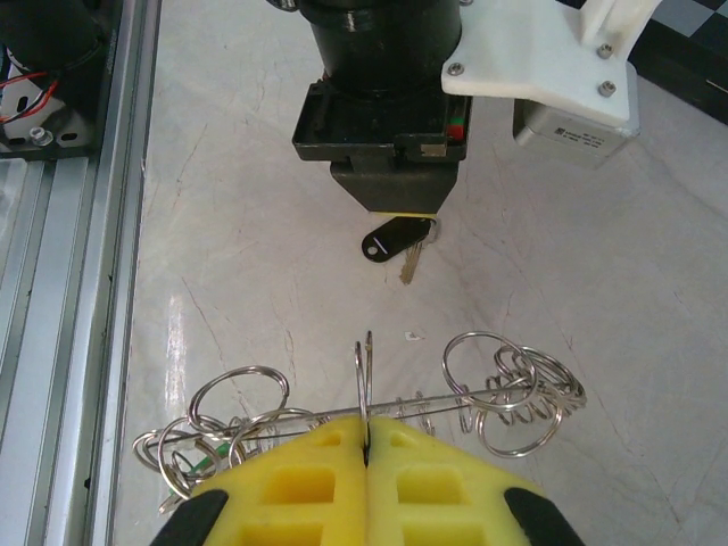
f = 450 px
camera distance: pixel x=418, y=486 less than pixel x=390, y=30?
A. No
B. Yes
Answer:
B
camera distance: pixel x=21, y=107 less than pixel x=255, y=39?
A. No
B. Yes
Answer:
B
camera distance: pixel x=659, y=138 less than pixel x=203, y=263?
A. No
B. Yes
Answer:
A
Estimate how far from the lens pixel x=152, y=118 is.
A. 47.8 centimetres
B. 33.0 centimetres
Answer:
B
